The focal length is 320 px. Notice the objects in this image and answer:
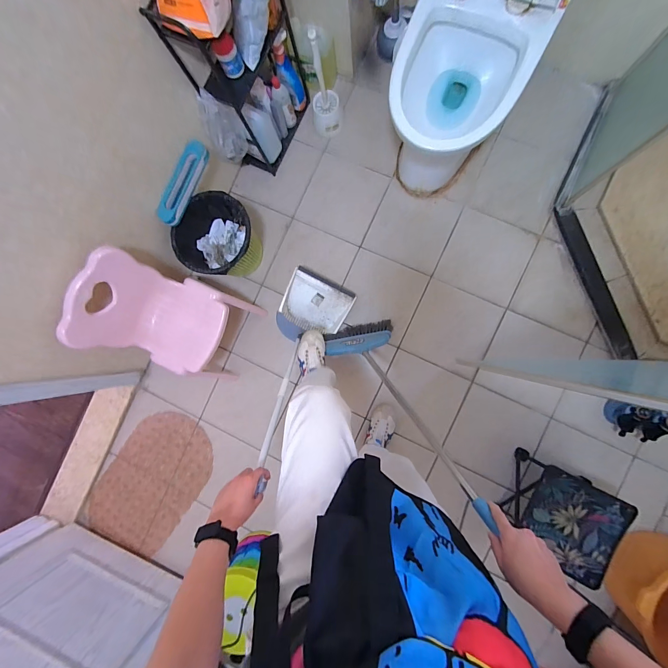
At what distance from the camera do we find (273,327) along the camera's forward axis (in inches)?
52.21

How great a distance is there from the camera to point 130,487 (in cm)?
136.9

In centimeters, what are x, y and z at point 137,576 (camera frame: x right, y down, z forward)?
(-74.4, 91.9, 121.8)

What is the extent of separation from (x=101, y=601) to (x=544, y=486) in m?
1.521

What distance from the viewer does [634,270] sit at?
1.155 meters

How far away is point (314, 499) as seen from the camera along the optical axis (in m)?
0.506

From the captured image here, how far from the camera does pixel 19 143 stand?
0.637 metres

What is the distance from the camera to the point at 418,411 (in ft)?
4.031

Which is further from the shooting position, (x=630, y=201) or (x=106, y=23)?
(x=630, y=201)

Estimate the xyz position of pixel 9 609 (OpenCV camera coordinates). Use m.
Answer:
(-1.013, 0.859, 1.003)

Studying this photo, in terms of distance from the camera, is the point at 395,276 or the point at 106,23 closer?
the point at 106,23

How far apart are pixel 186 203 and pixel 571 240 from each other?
1379 mm

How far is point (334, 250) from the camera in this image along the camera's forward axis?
1.307 m

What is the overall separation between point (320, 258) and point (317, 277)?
146mm

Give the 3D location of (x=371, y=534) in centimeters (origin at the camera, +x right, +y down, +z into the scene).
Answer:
(5.1, 27.0, 43.3)

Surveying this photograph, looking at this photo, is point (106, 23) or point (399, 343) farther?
point (399, 343)

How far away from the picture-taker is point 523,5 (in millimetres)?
840

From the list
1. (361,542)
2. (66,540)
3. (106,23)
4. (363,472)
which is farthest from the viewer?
(66,540)

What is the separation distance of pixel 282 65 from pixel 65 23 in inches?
27.26

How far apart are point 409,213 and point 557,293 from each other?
2.066 ft

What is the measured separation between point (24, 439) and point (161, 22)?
1623 millimetres

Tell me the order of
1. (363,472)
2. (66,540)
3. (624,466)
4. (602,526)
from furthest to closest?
1. (66,540)
2. (624,466)
3. (602,526)
4. (363,472)

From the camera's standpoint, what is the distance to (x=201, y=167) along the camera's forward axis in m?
1.057
